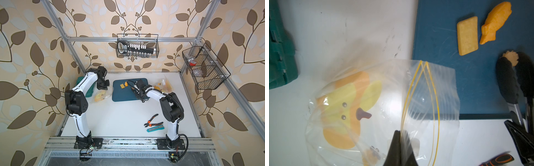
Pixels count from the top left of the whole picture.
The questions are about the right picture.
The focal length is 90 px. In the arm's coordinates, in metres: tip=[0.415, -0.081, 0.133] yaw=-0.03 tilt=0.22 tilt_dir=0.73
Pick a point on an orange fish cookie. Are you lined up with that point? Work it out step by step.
Orange fish cookie: at (495, 23)
Spot straight below the gripper: (392, 90)
Gap right in the picture: about 0.183 m
Gap up in the picture: about 0.121 m
Picture right, in the arm's axes = (cos(yaw), sin(yaw)) = (cos(-0.03), sin(-0.03)) = (1.000, -0.030)
Picture up, in the arm's axes = (-sin(yaw), cos(yaw)) = (0.030, 1.000)
Move = gap right * picture right + gap up * picture up = 0.183 * (1.000, -0.030) + 0.121 * (0.030, 1.000) = (0.187, 0.116) m
Target = tip + move = (0.415, -0.081) + (0.187, 0.116) = (0.602, 0.035) m
Length of the move = sqrt(0.187^2 + 0.116^2) = 0.220 m
Lined up (within 0.02 m)? 0.220 >= 0.02, so no
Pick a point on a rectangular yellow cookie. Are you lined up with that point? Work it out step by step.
Rectangular yellow cookie: at (467, 37)
Spot straight below the gripper: (392, 90)
Gap right in the picture: about 0.139 m
Gap up in the picture: about 0.098 m
Picture right, in the arm's axes = (cos(yaw), sin(yaw)) = (cos(-0.03), sin(-0.03)) = (1.000, -0.030)
Picture up, in the arm's axes = (-sin(yaw), cos(yaw)) = (0.030, 1.000)
Move = gap right * picture right + gap up * picture up = 0.139 * (1.000, -0.030) + 0.098 * (0.030, 1.000) = (0.142, 0.094) m
Target = tip + move = (0.415, -0.081) + (0.142, 0.094) = (0.557, 0.013) m
Length of the move = sqrt(0.142^2 + 0.094^2) = 0.170 m
Lined up (within 0.02 m)? 0.170 >= 0.02, so no
